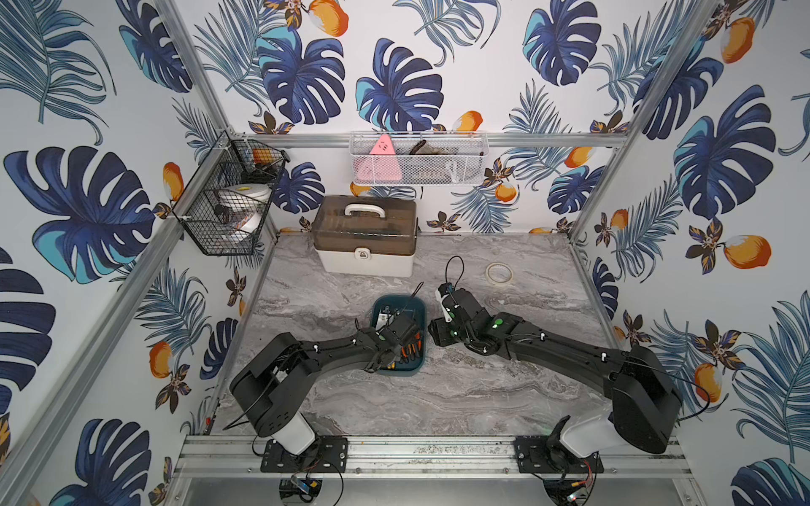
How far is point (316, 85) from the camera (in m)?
0.842
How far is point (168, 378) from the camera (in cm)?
73.2
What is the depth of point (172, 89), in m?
0.742
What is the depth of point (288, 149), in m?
0.984
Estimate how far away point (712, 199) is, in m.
0.696
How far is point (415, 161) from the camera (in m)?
0.958
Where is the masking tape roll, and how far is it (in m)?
(507, 281), 1.089 m
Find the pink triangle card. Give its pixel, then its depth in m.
(381, 164), 0.885 m
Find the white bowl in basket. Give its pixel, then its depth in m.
(246, 204), 0.819 m
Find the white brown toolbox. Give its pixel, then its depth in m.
(374, 234), 0.939 m
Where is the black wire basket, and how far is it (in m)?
(223, 207), 0.820 m
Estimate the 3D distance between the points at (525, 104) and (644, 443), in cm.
83.3
